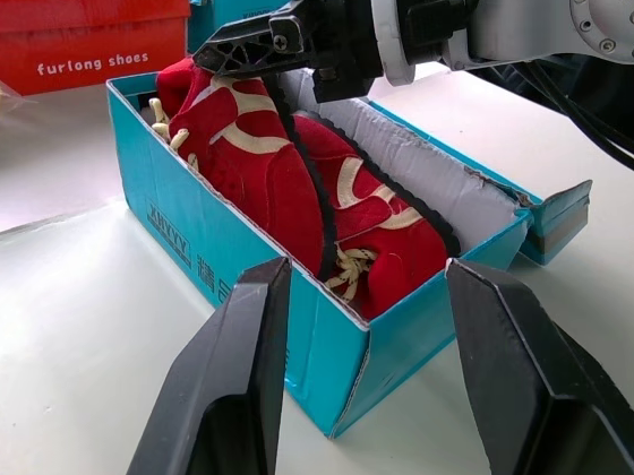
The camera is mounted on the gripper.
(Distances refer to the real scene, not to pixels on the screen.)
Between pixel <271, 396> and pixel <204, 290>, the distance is 19.2 centimeters.
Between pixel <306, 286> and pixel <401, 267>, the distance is 7.6 centimeters.
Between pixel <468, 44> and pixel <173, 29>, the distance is 37.4 centimeters.
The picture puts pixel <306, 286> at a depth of 16.2 centimeters.
